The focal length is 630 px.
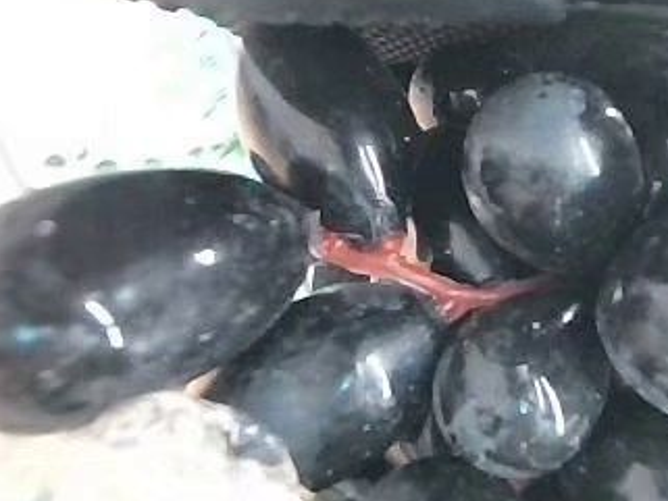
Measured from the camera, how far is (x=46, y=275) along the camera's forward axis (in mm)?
69

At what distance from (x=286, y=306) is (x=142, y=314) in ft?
0.055

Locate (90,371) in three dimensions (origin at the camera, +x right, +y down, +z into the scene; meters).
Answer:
(-0.023, 0.012, 0.069)

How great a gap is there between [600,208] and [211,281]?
4.3 cm

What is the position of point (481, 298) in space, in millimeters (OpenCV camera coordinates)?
(18, 6, 77)

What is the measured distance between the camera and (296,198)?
3.23 inches

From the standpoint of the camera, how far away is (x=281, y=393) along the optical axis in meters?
0.077

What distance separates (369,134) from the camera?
0.259 ft

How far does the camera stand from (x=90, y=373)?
0.226 ft

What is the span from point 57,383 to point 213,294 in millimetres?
16

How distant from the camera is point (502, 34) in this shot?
79 millimetres

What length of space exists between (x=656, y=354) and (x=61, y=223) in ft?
0.206

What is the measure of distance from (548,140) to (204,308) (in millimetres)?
41

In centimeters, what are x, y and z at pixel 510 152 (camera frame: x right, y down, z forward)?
(2.0, -1.1, 6.9)

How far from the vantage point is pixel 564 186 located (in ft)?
0.221

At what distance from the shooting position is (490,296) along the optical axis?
0.250ft

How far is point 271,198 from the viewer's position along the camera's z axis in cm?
7.8

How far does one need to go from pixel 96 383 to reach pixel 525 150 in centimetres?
5.0
